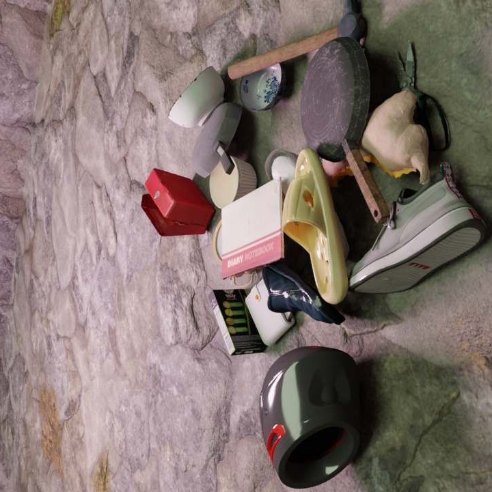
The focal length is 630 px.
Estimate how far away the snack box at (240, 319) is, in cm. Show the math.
Edge pixels: (224, 289), (249, 353)
Real span across the view ≈ 14.5 cm
Apparent span = √((249 − 224)² + (353 − 289)²) = 69 px
Depth = focal length × real span ÷ apparent span = 630 × 14.5 ÷ 69 = 132.4 cm
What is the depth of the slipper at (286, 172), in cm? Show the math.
Edge pixels: (265, 161), (349, 246)
Real span across the view ≈ 21.5 cm
Apparent span = √((349 − 265)² + (246 − 161)²) = 120 px
Depth = focal length × real span ÷ apparent span = 630 × 21.5 ÷ 120 = 112.9 cm
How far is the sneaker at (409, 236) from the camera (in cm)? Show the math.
Edge pixels: (349, 288), (475, 209)
Real span across the view ≈ 22.4 cm
Apparent span = √((475 − 349)² + (288 − 209)²) = 149 px
Depth = focal length × real span ÷ apparent span = 630 × 22.4 ÷ 149 = 94.7 cm
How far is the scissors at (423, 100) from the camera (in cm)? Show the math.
Edge pixels: (397, 51), (443, 151)
Real span across the view ≈ 16.9 cm
Apparent span = √((443 − 397)² + (151 − 51)²) = 110 px
Depth = focal length × real span ÷ apparent span = 630 × 16.9 ÷ 110 = 96.8 cm
